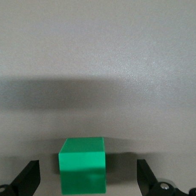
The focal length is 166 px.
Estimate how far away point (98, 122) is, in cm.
15.1
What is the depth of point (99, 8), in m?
0.138
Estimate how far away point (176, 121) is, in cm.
15.1
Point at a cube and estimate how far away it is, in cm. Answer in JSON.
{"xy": [82, 170], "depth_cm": 12.3}
